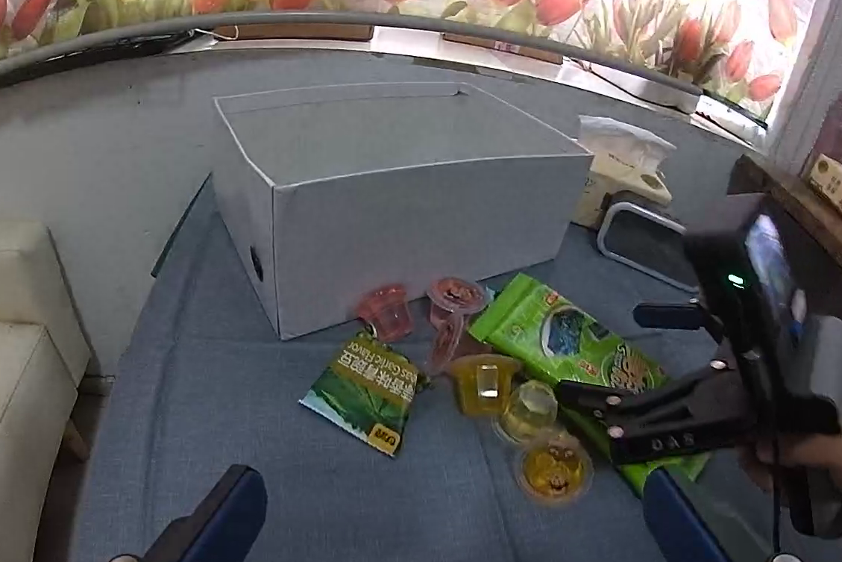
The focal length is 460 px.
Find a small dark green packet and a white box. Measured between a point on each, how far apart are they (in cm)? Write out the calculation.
Small dark green packet: at (364, 392), depth ≈ 28.0 cm
White box: at (347, 190), depth ≈ 25.9 cm
Offset across the image ≈ 12.2 cm
Depth offset = 28.0 − 25.9 = 2.1 cm
Straight-line distance = √(offset across the image² + depth offset²) = √(12.2² + 2.1²) = 12.4 cm
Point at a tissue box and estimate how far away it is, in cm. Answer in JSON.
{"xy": [608, 174], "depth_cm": 47.7}
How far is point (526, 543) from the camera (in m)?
0.242
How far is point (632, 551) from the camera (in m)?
0.247
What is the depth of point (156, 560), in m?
0.066
